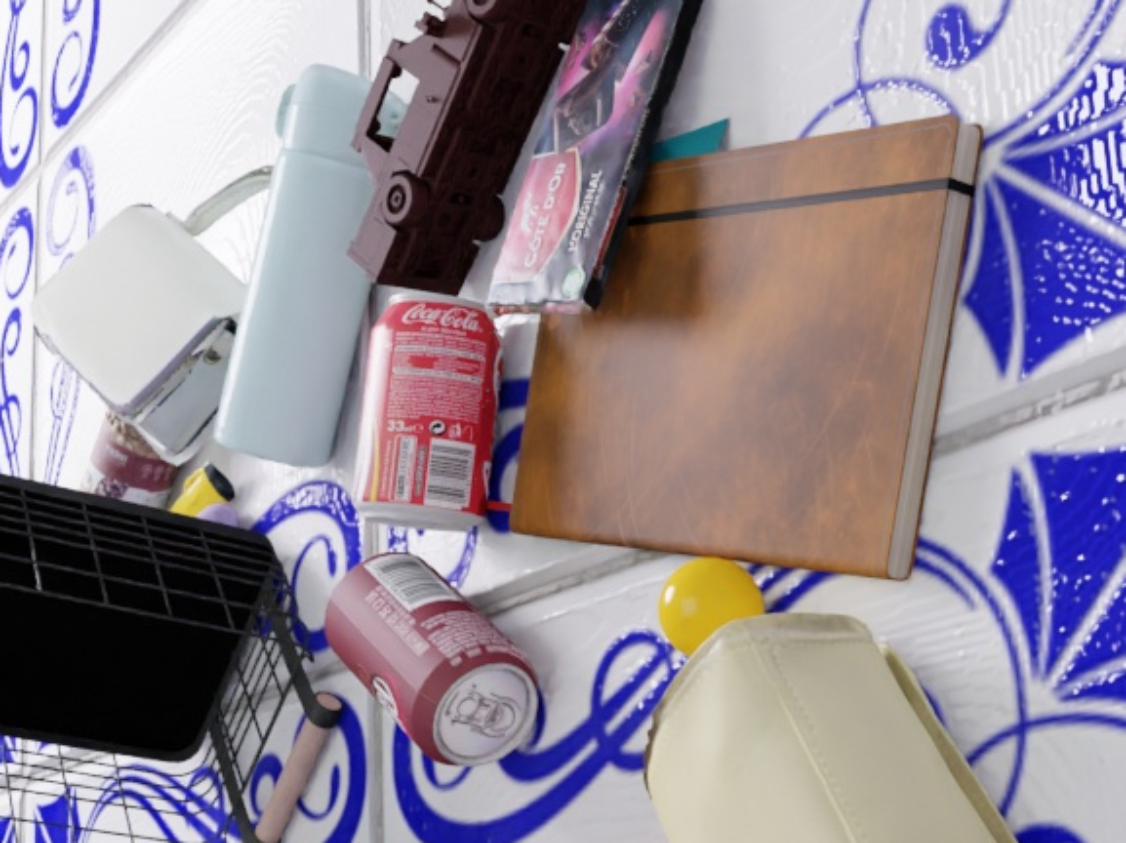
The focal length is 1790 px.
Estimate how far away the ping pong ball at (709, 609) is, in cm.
68.6
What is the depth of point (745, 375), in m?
0.718
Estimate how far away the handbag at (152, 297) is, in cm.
106.4
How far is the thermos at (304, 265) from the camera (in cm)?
96.1
